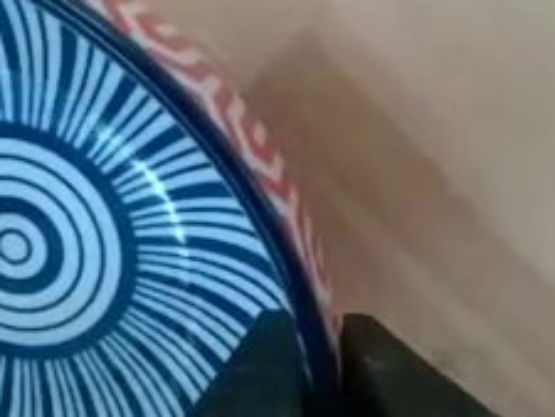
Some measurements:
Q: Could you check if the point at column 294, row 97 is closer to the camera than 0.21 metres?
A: yes
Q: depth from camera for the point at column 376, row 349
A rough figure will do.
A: ~0.09 metres
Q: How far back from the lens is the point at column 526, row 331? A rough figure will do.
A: ~0.14 metres
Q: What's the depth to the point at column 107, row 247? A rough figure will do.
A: ~0.12 metres
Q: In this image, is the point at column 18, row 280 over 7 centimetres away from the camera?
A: yes
